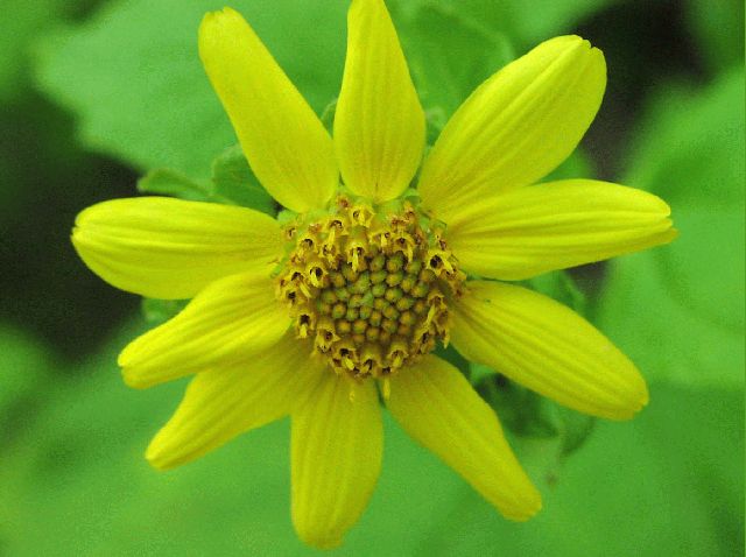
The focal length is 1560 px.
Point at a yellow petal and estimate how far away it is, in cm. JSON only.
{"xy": [556, 228], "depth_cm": 10.1}
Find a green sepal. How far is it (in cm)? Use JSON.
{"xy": [217, 187], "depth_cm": 11.0}
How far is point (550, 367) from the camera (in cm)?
10.3
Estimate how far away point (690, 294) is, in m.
0.135
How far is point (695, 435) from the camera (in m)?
0.151
